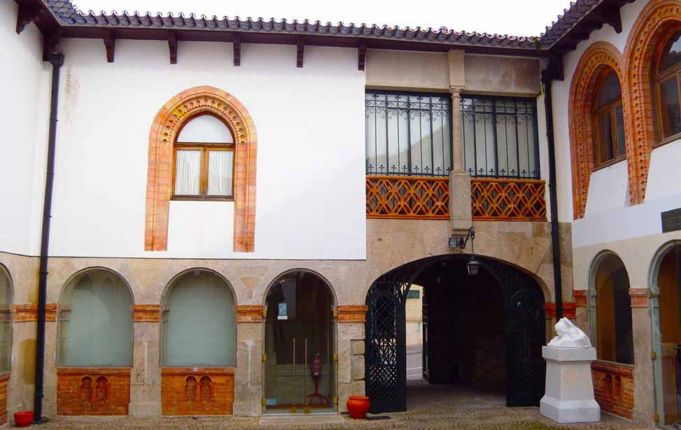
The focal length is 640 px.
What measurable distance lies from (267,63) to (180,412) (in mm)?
6257

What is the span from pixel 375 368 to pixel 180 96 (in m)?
5.92

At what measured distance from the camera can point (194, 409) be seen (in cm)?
1084

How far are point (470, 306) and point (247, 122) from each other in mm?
7316

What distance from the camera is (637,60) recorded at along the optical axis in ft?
33.0

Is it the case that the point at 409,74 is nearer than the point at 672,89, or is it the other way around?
the point at 672,89

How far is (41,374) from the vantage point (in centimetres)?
1055

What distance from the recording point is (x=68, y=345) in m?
11.1

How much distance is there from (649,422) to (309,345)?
19.2 feet

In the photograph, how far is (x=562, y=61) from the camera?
12.3 metres

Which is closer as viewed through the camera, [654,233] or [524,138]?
[654,233]

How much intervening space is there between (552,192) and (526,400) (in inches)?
152

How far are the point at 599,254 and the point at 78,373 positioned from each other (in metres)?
9.02

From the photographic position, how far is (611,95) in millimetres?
11141

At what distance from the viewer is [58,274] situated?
35.5 feet

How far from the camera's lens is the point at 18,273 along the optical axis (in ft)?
33.5

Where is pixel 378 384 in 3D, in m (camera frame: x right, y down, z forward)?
(0.67, 2.99, 11.37)

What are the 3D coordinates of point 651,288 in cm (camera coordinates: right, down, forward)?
(465, 110, 962)

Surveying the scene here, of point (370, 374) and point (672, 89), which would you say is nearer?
point (672, 89)

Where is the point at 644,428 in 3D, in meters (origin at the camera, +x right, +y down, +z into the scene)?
(4.54, 3.20, 9.63)

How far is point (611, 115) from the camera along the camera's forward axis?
11.2 m
